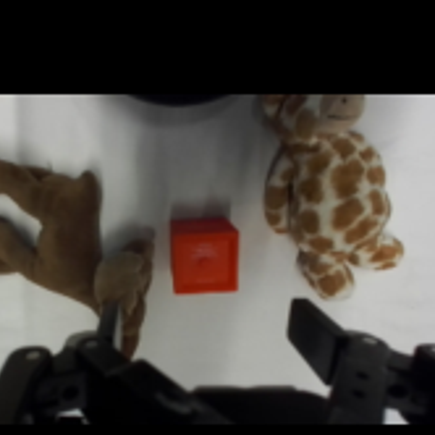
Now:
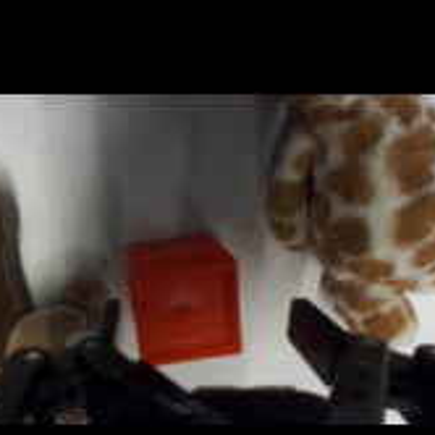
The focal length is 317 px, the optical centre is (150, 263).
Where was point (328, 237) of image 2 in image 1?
[297, 222]
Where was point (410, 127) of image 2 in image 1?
[345, 159]
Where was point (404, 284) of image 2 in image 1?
[343, 255]
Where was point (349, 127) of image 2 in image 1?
[312, 157]
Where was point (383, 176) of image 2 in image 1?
[328, 187]
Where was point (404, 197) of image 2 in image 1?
[339, 200]
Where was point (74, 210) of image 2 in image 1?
[139, 195]
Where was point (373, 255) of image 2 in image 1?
[321, 234]
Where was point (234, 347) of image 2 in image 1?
[233, 286]
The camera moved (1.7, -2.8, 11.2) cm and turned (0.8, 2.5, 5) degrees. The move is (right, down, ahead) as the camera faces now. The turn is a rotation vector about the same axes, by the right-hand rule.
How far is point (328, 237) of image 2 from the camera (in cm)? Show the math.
Match in image 1: (297, 222)
Lens distortion: small
With the camera's turn undone = (297, 222) rotated by (-0.8, -2.5, -5) degrees = (276, 215)
Disparity in x = 276 - 328 = -52 px
Pixels from centre = 276 - 150 = 126 px
Depth = (focal length * move right - pixels from centre * move ahead) / disparity = (317 * 1.7 - 126 * 11.2) / (-52) = (538.9 - 1411.2) / (-52) = -872.3 / (-52) = 16.8 cm
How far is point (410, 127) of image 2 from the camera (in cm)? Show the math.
Match in image 1: (345, 159)
Lens distortion: small
With the camera's turn undone = (345, 159) rotated by (-0.8, -2.5, -5) degrees = (316, 151)
Disparity in x = 316 - 410 = -94 px
Pixels from centre = 316 - 150 = 166 px
Depth = (focal length * move right - pixels from centre * move ahead) / disparity = (317 * 1.7 - 166 * 11.2) / (-94) = (538.9 - 1859.2) / (-94) = -1320.3 / (-94) = 14.0 cm
